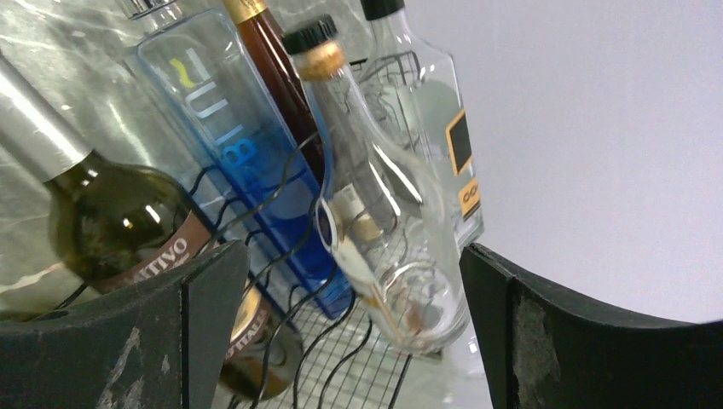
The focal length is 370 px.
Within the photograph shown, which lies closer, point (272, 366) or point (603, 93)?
point (272, 366)

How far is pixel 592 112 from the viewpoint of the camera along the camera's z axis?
508 mm

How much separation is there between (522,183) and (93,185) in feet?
1.829

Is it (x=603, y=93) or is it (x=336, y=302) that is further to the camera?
(x=603, y=93)

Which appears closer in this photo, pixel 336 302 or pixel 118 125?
pixel 118 125

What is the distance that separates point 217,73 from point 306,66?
0.269 feet

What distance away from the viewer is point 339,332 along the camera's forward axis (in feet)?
1.555

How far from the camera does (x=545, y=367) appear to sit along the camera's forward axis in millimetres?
78

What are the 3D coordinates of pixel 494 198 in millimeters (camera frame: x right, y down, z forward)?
(212, -6, 619)

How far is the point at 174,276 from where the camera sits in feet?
0.334

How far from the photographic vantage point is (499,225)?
63.2 centimetres

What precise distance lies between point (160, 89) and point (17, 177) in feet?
0.310

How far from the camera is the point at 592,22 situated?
0.473 meters

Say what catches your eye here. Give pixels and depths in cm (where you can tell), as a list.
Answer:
- clear bottle (376, 214)
- amber-necked bottle (268, 64): 30.7 cm
- blue bottle (230, 163): 29.3 cm

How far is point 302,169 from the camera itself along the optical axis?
0.322 metres

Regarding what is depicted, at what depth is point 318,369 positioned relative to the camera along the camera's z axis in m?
0.440

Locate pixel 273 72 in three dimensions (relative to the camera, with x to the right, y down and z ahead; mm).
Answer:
(-80, -109, 311)

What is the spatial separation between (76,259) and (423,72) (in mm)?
240
